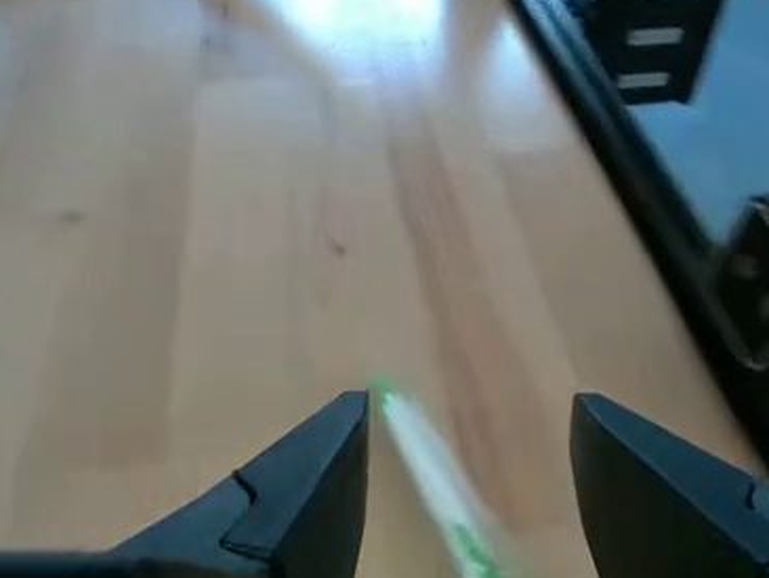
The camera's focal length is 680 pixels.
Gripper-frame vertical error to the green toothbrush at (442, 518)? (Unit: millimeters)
71 down
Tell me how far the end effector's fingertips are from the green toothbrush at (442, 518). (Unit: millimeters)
98
